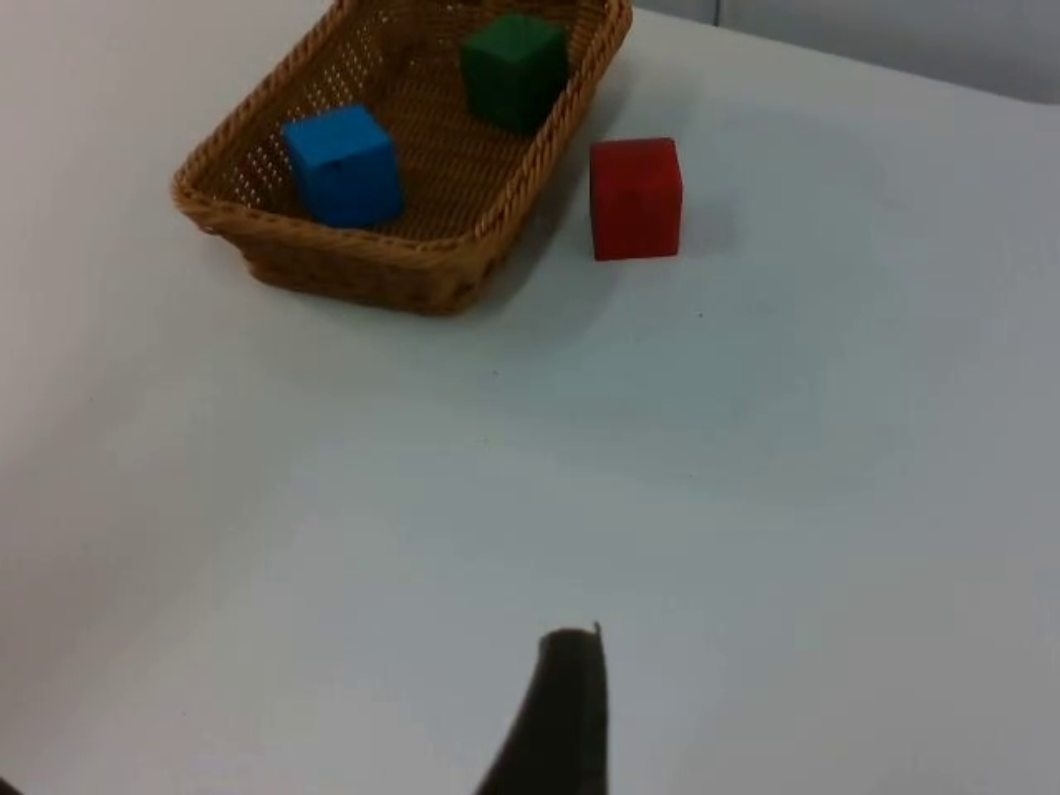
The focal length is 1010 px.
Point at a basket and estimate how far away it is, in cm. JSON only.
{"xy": [350, 274], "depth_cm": 54.8}
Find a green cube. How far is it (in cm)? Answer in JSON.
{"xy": [515, 70], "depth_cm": 62.5}
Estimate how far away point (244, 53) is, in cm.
76.9
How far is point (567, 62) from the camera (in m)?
0.65
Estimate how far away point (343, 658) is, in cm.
43.3
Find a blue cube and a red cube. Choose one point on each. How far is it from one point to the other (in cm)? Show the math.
Blue cube: at (343, 163), depth: about 56.9 cm
Red cube: at (633, 197), depth: about 55.9 cm
Offset across the image: about 16.3 cm
Depth offset = 56.9 - 55.9 = 1.0 cm
Straight-line distance = sqrt(offset across the image^2 + depth offset^2) = sqrt(16.3^2 + 1.0^2) = 16.3 cm
